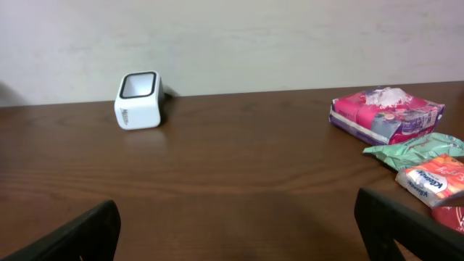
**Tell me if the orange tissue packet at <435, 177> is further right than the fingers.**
yes

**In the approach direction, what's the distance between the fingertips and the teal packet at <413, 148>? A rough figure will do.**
around 0.21 metres

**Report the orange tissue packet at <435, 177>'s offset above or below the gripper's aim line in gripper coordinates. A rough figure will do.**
0.10 metres down

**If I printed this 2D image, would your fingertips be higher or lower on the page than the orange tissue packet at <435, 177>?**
lower

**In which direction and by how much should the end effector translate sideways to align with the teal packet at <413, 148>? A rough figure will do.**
0.25 metres right

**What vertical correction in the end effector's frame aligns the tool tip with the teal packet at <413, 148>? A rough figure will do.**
0.09 metres down

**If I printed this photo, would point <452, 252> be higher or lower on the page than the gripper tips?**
lower

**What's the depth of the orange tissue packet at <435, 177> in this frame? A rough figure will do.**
around 0.28 metres

